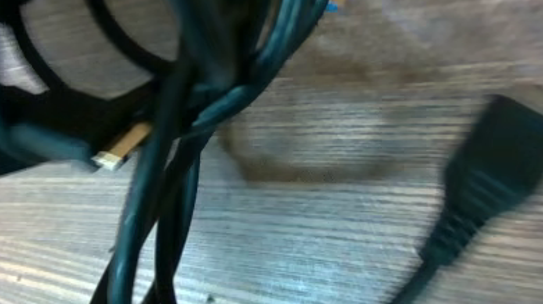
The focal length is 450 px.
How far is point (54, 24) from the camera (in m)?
0.173
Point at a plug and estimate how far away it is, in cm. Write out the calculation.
Pixel: (503, 157)
Edges: (455, 153), (523, 201)
Apparent size = sqrt((523 - 455)^2 + (201 - 153)^2) = 83 px
Actual size: about 2.1 cm
Distance from the camera = focal length * actual size / apparent size = 450 * 2.1 / 83 = 11.4 cm
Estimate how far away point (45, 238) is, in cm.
22.5
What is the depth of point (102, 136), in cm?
8.5
